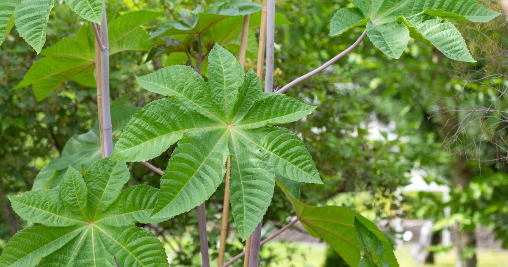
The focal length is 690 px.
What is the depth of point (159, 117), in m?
1.285
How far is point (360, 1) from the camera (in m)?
1.398
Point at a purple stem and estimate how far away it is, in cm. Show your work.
Location: (322, 66)
Opposite edges: (276, 92), (365, 33)
Span in pixels = √((365 - 276)² + (92 - 33)²) = 107 px
Physical span ≈ 21.9 cm
Distance from the camera = focal length × physical span / span in pixels = 690 × 21.9 / 107 = 141.2 cm
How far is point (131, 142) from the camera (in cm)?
126.0
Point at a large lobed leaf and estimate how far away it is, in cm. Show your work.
Location: (218, 137)
Opposite edges: (139, 112), (317, 171)
Span in pixels = √((317 - 139)² + (171 - 112)²) = 188 px
Physical span ≈ 35.2 cm
Distance from the camera = focal length × physical span / span in pixels = 690 × 35.2 / 188 = 129.2 cm
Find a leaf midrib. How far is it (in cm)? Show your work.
Location: (239, 179)
Opposite edges: (231, 132), (244, 233)
Span in pixels = √((244 - 231)² + (233 - 132)²) = 102 px
Physical span ≈ 19.2 cm
Distance from the camera = focal length × physical span / span in pixels = 690 × 19.2 / 102 = 129.9 cm
